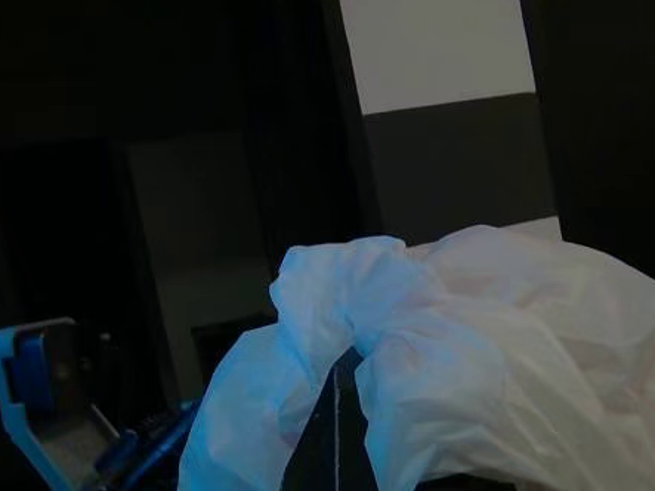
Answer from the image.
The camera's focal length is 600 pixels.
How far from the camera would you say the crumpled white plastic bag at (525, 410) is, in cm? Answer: That's 7.1cm.
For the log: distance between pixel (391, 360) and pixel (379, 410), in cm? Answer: Looks like 0.7cm.
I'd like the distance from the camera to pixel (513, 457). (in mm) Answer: I'd estimate 67mm.
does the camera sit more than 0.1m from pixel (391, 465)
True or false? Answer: false
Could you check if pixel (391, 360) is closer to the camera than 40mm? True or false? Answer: false
